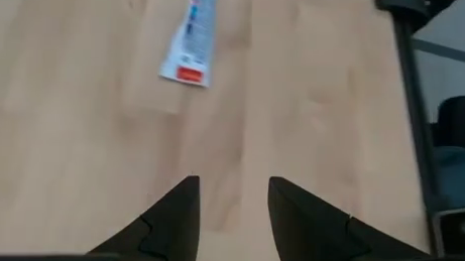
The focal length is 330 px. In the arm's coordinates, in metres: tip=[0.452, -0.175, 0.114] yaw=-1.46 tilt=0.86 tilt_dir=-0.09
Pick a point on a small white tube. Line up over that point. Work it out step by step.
Small white tube: at (189, 61)
Where the gripper would land: (183, 248)
Error right in the image ≈ -0.004 m
Error up in the image ≈ 0.135 m
Image right, in the arm's axes = (cos(yaw), sin(yaw)) = (cos(-1.46), sin(-1.46)) = (0.111, -0.994)
Image up, in the arm's axes = (-sin(yaw), cos(yaw)) = (0.994, 0.111)
Move = error right × image right + error up × image up = -0.004 × (0.111, -0.994) + 0.135 × (0.994, 0.111) = (0.134, 0.019) m
Goal = tip + move = (0.452, -0.175) + (0.134, 0.019) = (0.586, -0.156) m
Distance to move = √(0.134² + 0.019²) = 0.135 m
Lined up before moving (within 0.02 m)? 0.135 ≥ 0.02, so no
